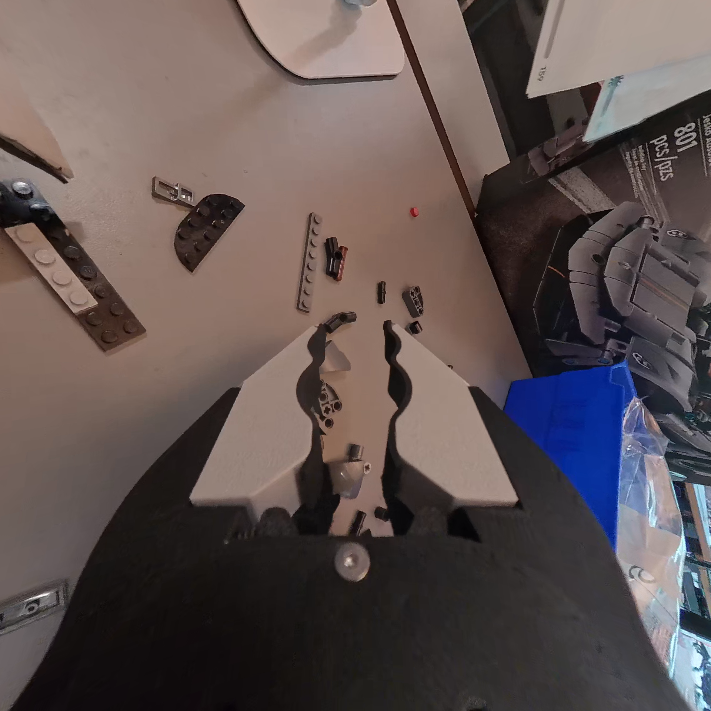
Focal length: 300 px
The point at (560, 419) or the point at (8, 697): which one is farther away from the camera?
the point at (560, 419)
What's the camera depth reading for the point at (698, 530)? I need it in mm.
1812 mm
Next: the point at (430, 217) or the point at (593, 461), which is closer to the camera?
the point at (593, 461)
